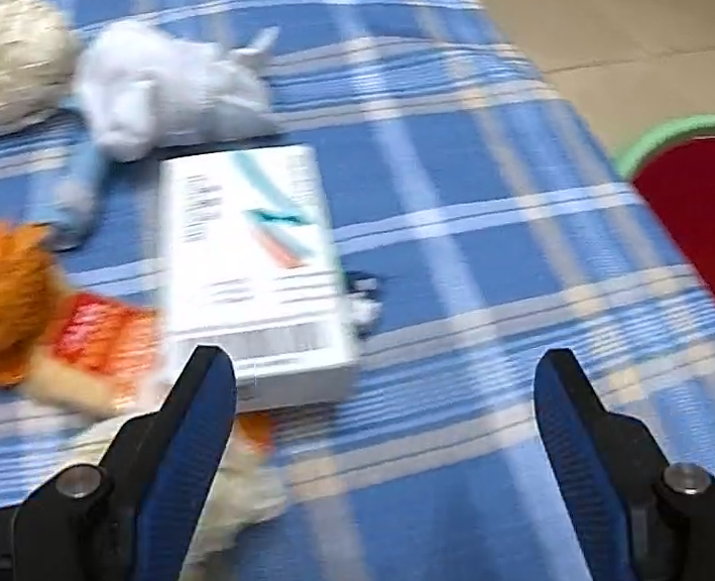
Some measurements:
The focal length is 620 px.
Can you estimate how far the surface at [15, 97] is from the surface at [572, 170]? (in millimeters) Tell me briefly.
=> ~245 mm
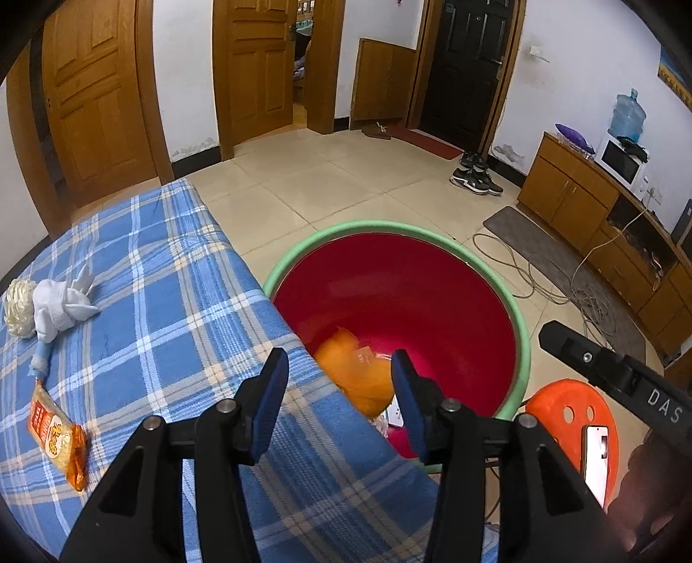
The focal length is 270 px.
Can you estimate how far the surface at [497, 235] is from the surface at [291, 83]? (in millimeters) Tell me briefly.
=> ~2069 mm
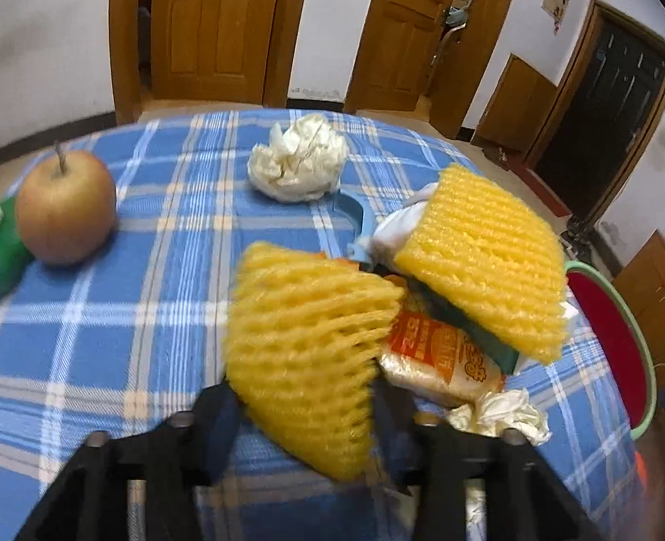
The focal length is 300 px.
Can you estimate how far the surface at [474, 121] is from the surface at [226, 393]? (in millimeters) Tell me briefly.
=> ~2532 mm
